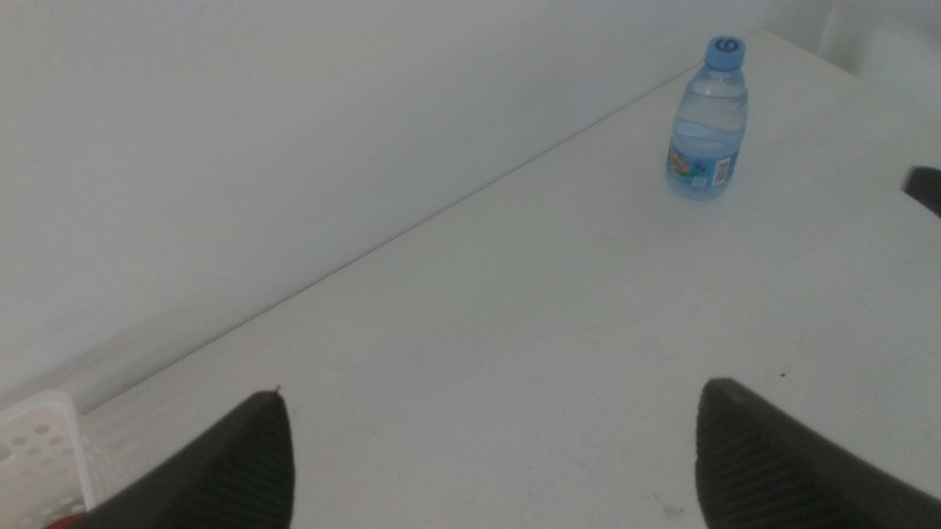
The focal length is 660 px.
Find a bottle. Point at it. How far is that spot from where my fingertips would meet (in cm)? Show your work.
Where the fingertips would meet: at (492, 438), depth ~ 11.9 cm
Bottle: at (713, 103), depth ~ 58.8 cm
Ahead = object depth - fingertip depth = 58.8 - 11.9 = 46.9 cm
Right of the fingertips ~ 21.0 cm
Down from the fingertips ~ -17.3 cm
Total distance = sqrt(ahead**2 + right**2 + down**2) = sqrt(46.9**2 + 21.0**2 + (-17.3)**2) = 54.2 cm
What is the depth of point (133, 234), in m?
0.54
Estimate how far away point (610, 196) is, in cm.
71.3
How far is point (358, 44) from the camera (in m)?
0.55
